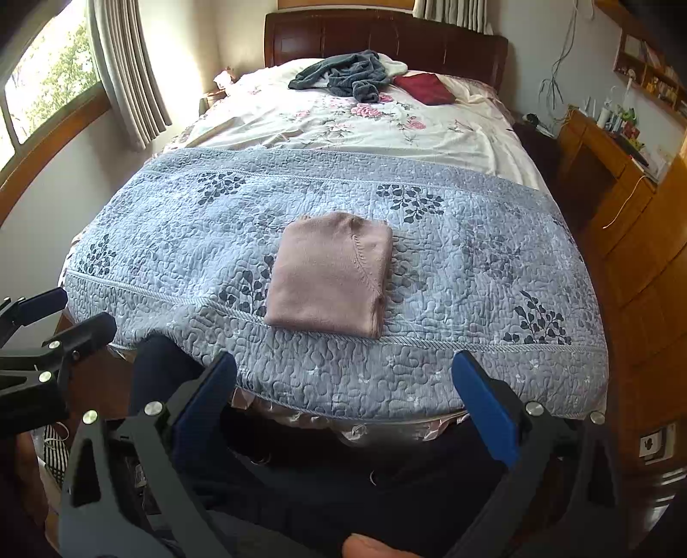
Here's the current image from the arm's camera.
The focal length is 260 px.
Query: Not the length, the width: how wide is the pink knit sweater? I need it in cm.
Result: 21.5 cm.
Query: Need to know the nearer one: the pink knit sweater or the grey garment seen at (356, 74).
Result: The pink knit sweater.
Query: Range to the grey-blue quilt? I need it in cm.
Result: 54.3 cm.
